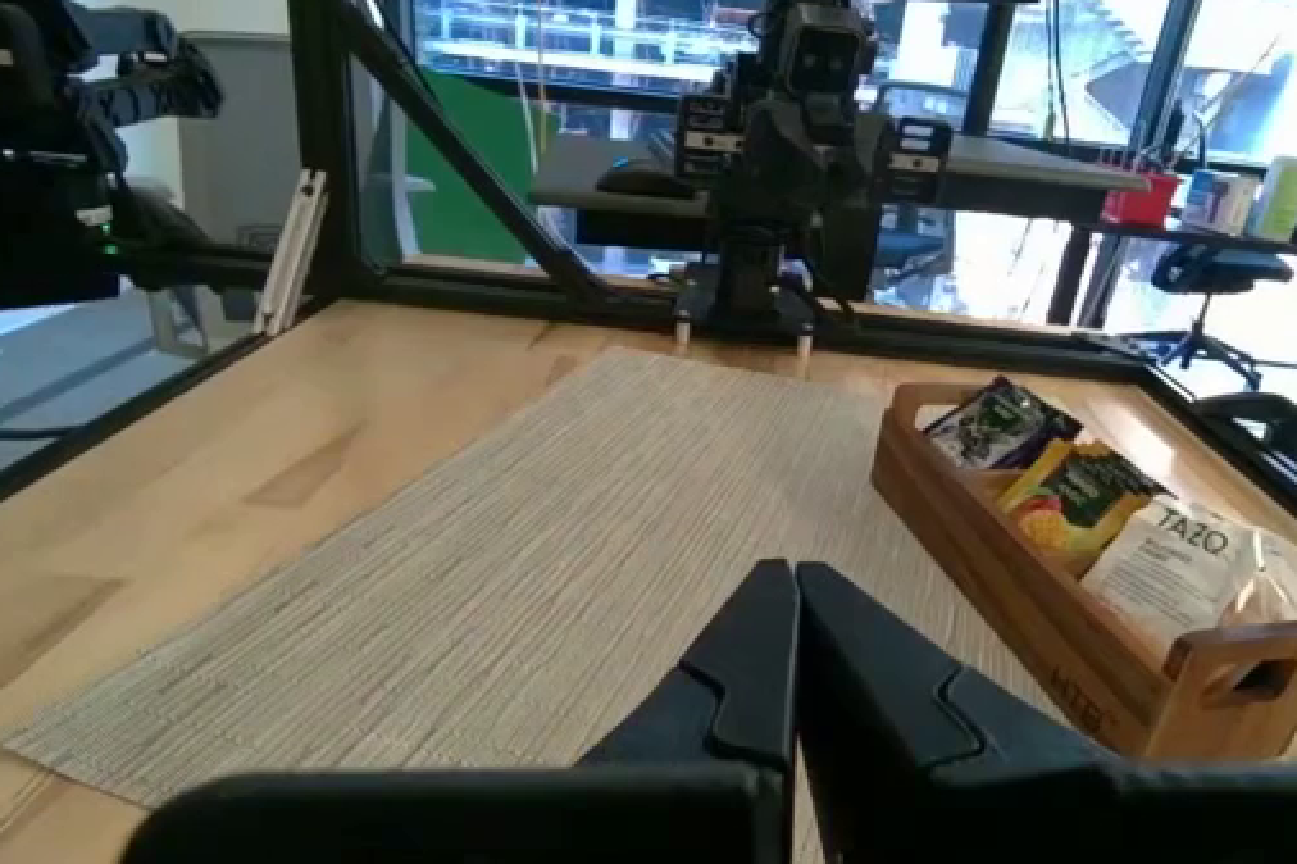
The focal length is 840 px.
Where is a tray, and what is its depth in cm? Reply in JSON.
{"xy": [1203, 706], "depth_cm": 30.5}
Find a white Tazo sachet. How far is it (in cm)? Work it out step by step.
Location: (1198, 573)
Edges: (1128, 521), (1255, 622)
Span in pixels = √((1255 - 1128)² + (622 - 521)²) = 162 px
Physical span ≈ 6.8 cm
Distance = focal length × physical span / span in pixels = 840 × 6.8 / 162 = 35.3 cm
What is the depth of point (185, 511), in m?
0.399
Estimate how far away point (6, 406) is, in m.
0.497
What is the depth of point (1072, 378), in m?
0.754
